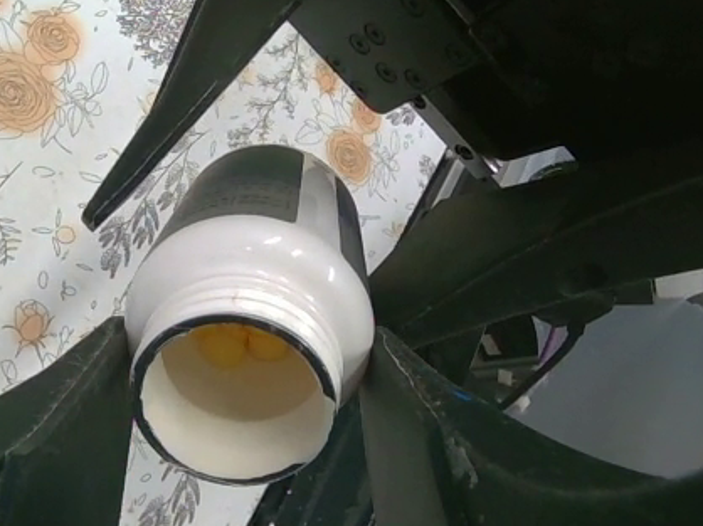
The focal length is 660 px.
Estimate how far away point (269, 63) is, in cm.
42.8
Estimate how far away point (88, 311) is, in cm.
32.3
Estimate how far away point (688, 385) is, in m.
0.629
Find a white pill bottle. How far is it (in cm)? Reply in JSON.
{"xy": [248, 320], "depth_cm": 10.7}
